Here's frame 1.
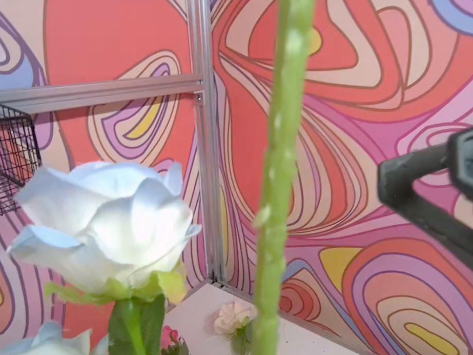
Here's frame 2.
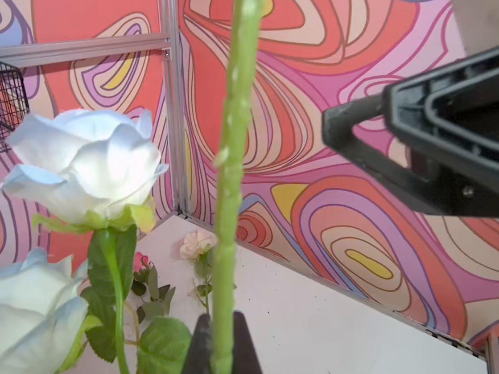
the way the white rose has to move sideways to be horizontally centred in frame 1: right.
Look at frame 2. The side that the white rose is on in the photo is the left.
